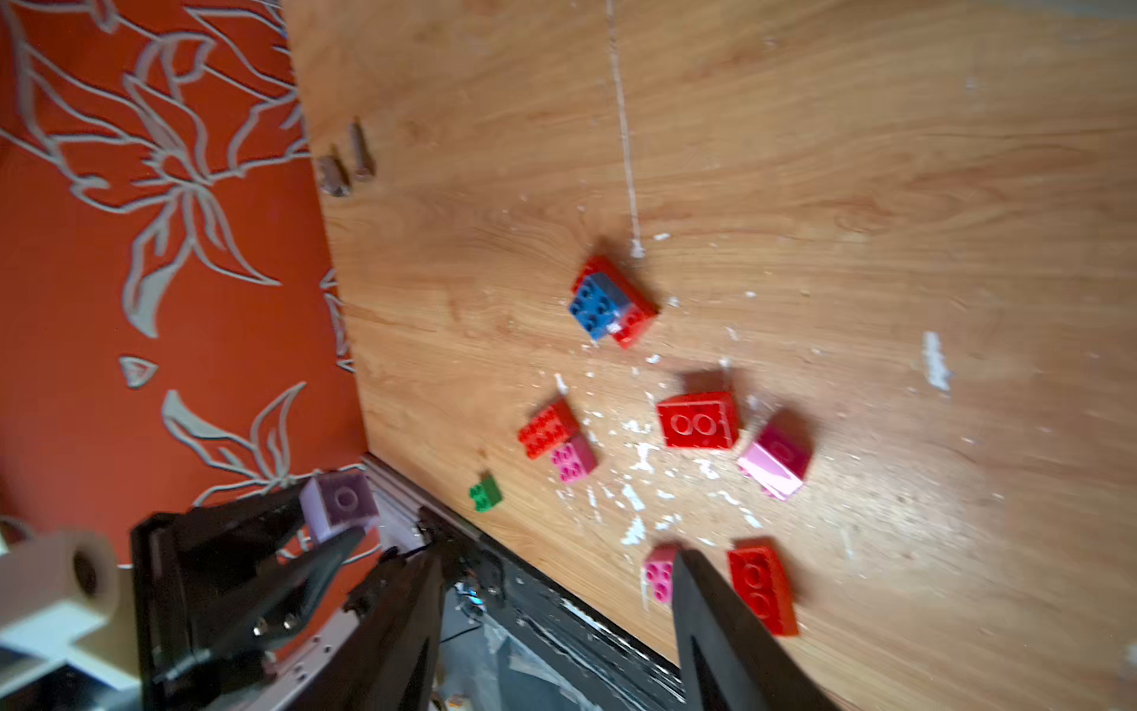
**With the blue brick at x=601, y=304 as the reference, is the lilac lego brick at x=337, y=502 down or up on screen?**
Down.

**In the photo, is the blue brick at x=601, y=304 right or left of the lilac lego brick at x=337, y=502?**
Right.

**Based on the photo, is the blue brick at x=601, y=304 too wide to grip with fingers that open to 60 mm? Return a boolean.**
False

